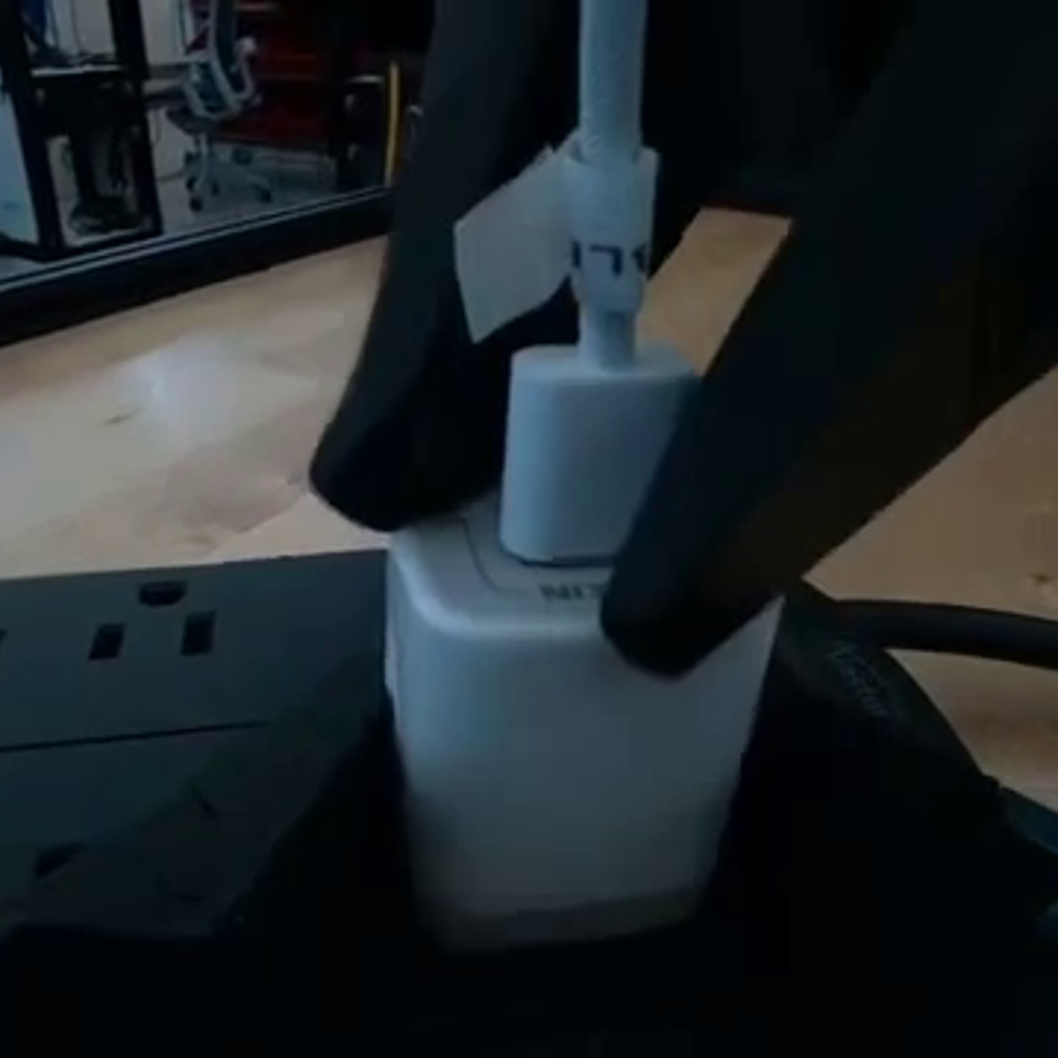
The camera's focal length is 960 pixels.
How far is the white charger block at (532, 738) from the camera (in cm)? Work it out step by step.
True size ≈ 3.3 cm
Opposite edges: (394, 705), (734, 787)
Size in pixels = √((734 - 394)² + (787 - 705)²) = 350 px
Depth = focal length × true size / size in pixels = 960 × 3.3 / 350 = 9.1 cm
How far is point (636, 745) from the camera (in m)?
0.09
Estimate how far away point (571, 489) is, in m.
0.08
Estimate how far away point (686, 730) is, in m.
0.09
